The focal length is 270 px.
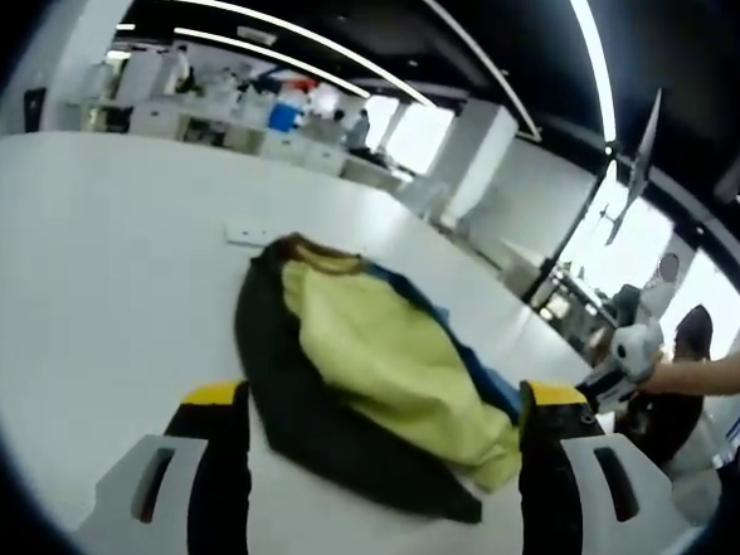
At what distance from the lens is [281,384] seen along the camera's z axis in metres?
0.185

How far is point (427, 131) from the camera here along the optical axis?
483.2 centimetres

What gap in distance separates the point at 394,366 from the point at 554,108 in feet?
13.880

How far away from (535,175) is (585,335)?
3212 millimetres

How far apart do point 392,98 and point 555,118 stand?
3769 millimetres

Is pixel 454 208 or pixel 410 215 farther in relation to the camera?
pixel 454 208

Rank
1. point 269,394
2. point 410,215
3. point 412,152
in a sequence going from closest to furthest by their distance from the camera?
point 269,394, point 410,215, point 412,152

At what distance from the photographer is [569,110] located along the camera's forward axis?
2304 mm

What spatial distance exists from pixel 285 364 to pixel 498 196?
4930mm

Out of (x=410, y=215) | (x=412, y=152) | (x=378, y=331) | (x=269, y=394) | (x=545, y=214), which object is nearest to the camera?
(x=269, y=394)

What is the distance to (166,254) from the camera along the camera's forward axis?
23.8 centimetres

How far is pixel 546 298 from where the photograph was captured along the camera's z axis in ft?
5.689

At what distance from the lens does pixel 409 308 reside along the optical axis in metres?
0.362

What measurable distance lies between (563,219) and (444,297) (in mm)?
4336

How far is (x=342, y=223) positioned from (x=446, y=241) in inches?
18.55

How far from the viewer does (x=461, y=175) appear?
3.904 m

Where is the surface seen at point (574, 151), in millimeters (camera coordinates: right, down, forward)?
(3444, -2131, 3176)

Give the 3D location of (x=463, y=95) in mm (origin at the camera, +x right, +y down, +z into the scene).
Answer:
(1664, -3308, 3817)

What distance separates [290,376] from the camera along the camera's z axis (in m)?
0.194

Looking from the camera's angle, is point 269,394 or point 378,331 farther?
point 378,331

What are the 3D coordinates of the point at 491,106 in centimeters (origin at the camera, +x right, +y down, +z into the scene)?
(195.9, -280.4, 340.0)

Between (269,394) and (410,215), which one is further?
(410,215)

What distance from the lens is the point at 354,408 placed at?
188mm
